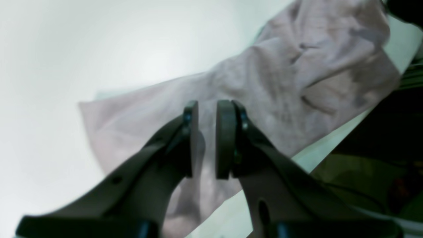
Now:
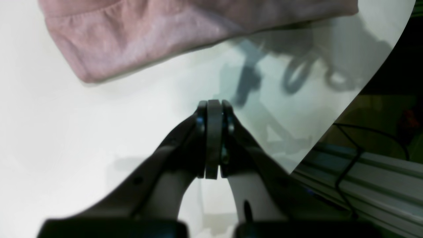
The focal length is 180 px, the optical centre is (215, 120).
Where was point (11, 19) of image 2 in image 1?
[75, 59]
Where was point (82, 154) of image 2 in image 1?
[95, 166]
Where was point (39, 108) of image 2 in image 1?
[74, 124]
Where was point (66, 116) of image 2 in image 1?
[92, 133]
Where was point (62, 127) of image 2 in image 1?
[87, 141]
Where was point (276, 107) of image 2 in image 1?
hidden
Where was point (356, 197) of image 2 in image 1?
out of view
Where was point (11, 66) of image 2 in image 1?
[64, 91]
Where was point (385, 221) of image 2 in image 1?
out of view
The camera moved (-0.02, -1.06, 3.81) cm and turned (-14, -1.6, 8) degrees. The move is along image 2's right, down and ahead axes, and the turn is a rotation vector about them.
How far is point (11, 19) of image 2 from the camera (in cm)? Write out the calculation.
In image 1: (75, 59)
Lens distortion: too large to triangulate
Estimated depth ≈ 11.5 cm
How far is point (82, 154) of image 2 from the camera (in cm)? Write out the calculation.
In image 1: (95, 166)
Lens distortion: small
With the camera's turn undone = (95, 166) rotated by (14, 1.6, -8) degrees = (111, 136)
Parallax in x = 111 − 82 = 29 px
Pixels from centre = 111 − 215 = -104 px
Depth = (focal length × move right − pixels from centre × move ahead) ÷ parallax = (180 × (-0.02) − (-104) × 3.81) ÷ 29 = (-3.6 − (-396.24)) ÷ 29 = 392.64 ÷ 29 = 13.5 cm
